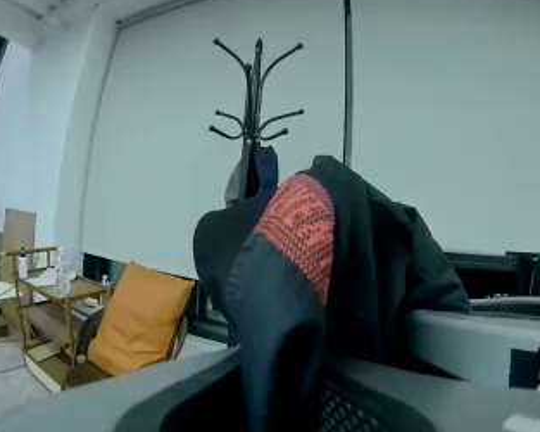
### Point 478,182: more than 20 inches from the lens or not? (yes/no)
Yes.

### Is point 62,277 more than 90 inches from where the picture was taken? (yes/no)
No.

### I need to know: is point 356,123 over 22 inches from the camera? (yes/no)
Yes.

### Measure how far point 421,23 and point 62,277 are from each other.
84.6 inches.

